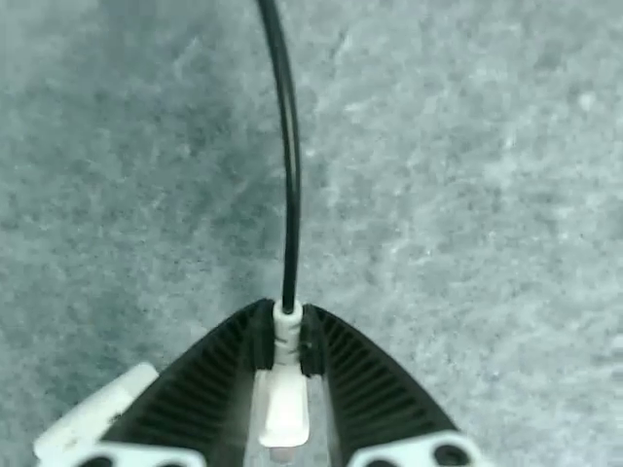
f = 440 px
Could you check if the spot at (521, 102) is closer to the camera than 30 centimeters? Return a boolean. True
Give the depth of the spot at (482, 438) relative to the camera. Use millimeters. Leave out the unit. 159
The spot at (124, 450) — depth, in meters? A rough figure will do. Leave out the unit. 0.07
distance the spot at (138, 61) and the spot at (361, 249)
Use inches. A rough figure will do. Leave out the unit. 4
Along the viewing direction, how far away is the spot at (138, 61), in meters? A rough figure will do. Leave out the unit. 0.15
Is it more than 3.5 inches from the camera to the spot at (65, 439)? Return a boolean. True
